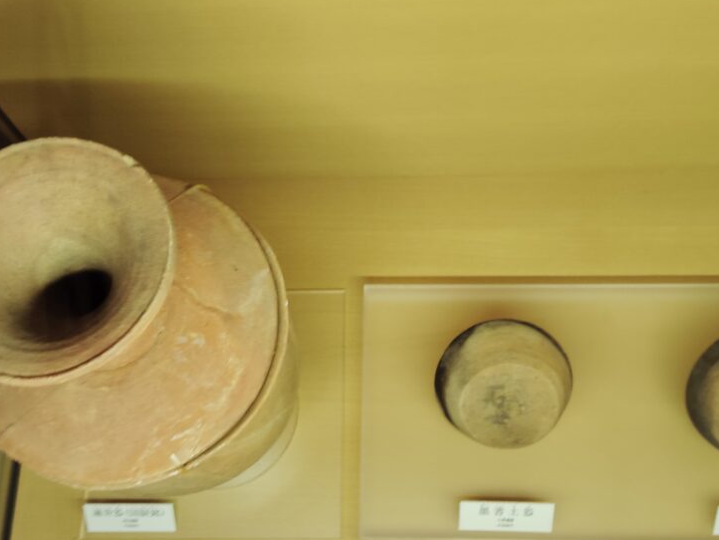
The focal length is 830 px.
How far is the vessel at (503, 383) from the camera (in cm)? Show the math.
Endpoints: (434, 382), (573, 382)
Actual size ≈ 14.2 cm
Apparent size = 573 − 434 = 139 px
Distance from the camera = focal length × actual size ÷ apparent size = 830 × 14.2 ÷ 139 = 84.8 cm
